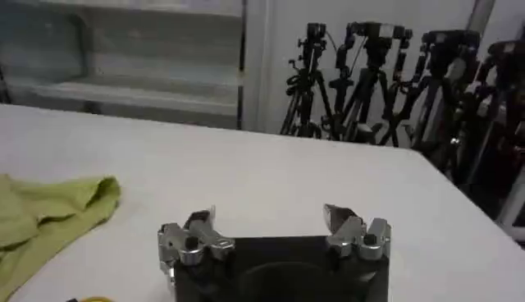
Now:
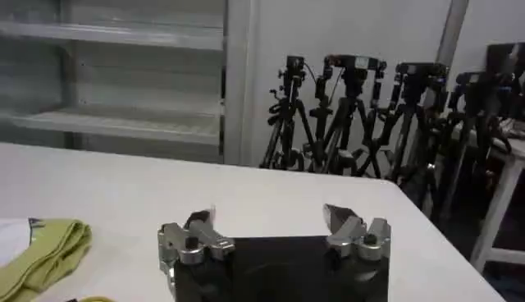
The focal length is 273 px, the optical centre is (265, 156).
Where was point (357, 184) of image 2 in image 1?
[380, 153]
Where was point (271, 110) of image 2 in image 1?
[290, 81]
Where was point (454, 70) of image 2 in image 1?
[486, 40]
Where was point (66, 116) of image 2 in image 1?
[86, 85]
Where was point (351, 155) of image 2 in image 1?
[370, 129]
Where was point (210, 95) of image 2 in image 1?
[228, 66]
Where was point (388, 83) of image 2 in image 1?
[413, 54]
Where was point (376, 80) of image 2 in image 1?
[400, 50]
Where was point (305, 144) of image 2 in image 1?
[323, 117]
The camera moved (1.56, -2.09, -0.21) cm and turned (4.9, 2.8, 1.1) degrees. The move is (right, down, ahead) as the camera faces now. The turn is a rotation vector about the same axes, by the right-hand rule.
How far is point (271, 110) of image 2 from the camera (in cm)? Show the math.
Same point in image 1: (290, 81)
Lens distortion: small
With the camera's turn undone = (290, 81) rotated by (-4.9, -2.8, -1.1) degrees = (275, 105)
Shift in y = 105 - 110 = -5 px, too small to triangulate
Estimated depth ~ 131.9 cm
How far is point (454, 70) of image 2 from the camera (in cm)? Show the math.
Same point in image 1: (486, 40)
Lens distortion: small
With the camera's turn undone = (486, 40) rotated by (-4.9, -2.8, -1.1) degrees = (456, 66)
Shift in y = 66 - 70 = -4 px, too small to triangulate
Estimated depth ~ 148.9 cm
